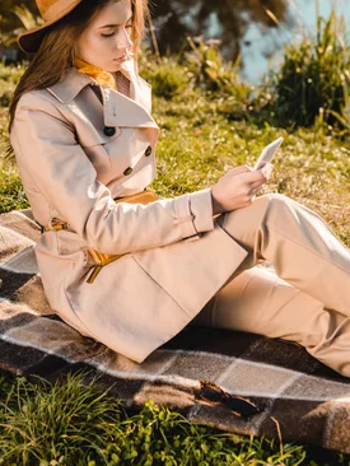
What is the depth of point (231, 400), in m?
2.70
